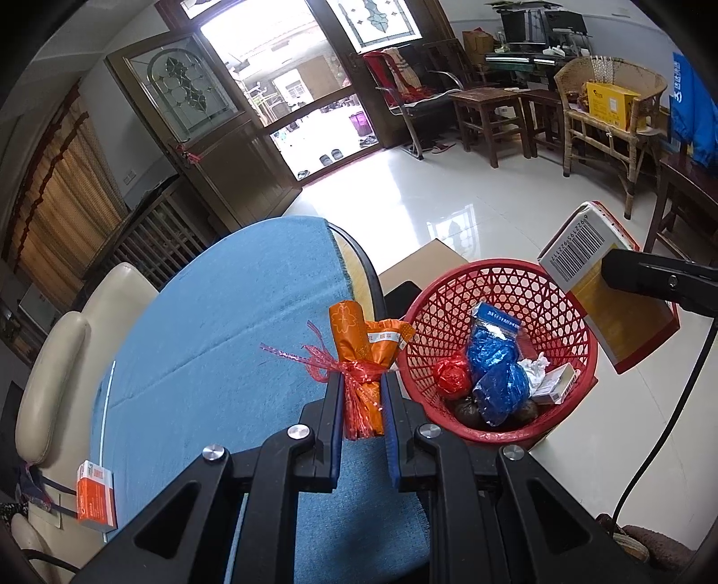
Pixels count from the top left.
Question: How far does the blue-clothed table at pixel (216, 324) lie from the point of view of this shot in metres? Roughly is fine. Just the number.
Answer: 0.4

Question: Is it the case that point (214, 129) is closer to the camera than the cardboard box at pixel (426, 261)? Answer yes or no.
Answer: no

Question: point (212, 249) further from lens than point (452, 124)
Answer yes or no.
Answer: no

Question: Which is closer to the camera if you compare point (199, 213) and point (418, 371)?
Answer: point (418, 371)

